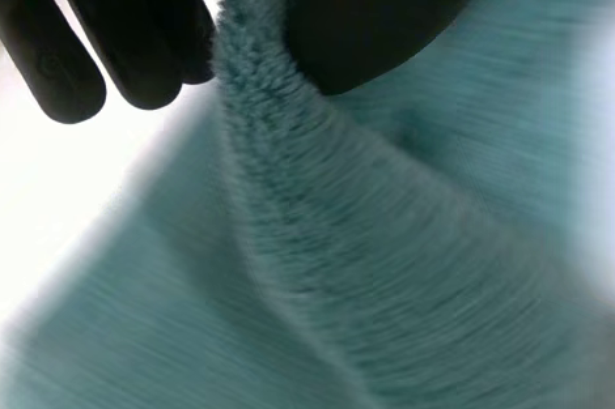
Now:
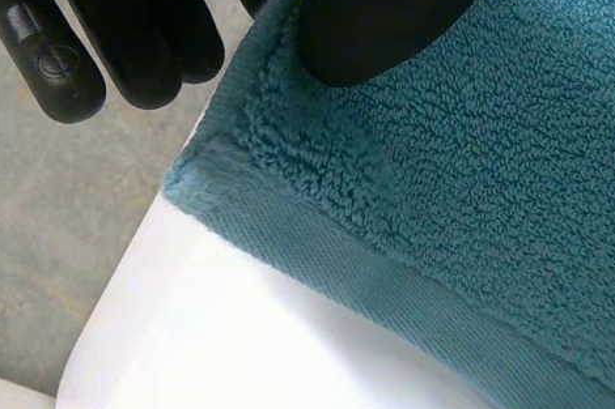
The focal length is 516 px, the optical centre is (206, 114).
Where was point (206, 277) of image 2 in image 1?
[14, 111]
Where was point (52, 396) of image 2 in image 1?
out of view
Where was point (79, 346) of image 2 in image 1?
out of view
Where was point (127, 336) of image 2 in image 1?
out of view
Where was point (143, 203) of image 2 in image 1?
out of view
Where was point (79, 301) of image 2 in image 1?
out of view
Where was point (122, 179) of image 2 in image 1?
out of view
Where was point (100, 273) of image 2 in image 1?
out of view
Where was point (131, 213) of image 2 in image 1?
out of view
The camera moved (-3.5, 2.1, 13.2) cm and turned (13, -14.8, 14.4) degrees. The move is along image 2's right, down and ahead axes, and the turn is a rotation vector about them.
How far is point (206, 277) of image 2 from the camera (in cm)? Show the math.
Match in image 1: (14, 111)
Lens distortion: small
Without the rotation = (14, 111) rotated by (-13, 14.8, -14.4) degrees = (170, 257)
Disparity in x = 170 - 206 = -36 px
Pixels from centre = 170 - 206 = -36 px
Depth = (focal length · move right - pixels from centre · move ahead) / disparity = (516 · (-3.5) - (-36) · 13.2) / (-36) = (-1806 - (-475.2)) / (-36) = -1330.8 / (-36) = 37.0 cm
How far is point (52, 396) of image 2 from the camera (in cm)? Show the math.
Match in image 1: out of view, so can't triangulate
Depth ≈ 51.1 cm
